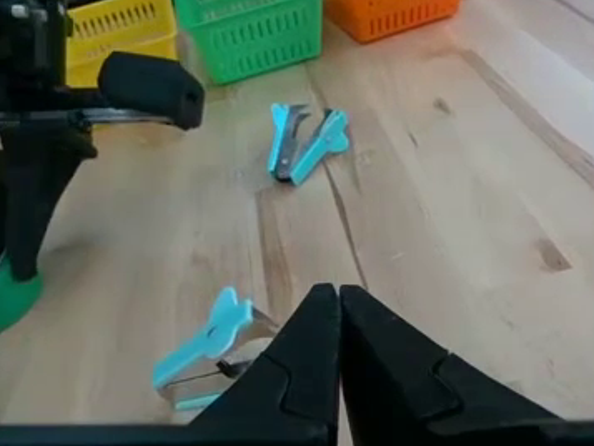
- Of the surface at (185, 391) and the surface at (483, 177), which has the smaller depth? Return JSON.
- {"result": "surface at (185, 391)"}
- Of the surface at (223, 361) and the surface at (448, 62), which has the smaller depth? Return JSON.
- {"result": "surface at (223, 361)"}
- Of the surface at (416, 250) and the surface at (84, 75), which has the smaller depth? Return JSON.
- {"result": "surface at (416, 250)"}
- Report the depth value at the surface at (265, 113). [cm] Return JSON.
- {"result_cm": 38.1}
- Distance, the surface at (84, 75) to the surface at (265, 113) in cm? Return JSON.
- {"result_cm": 13.1}
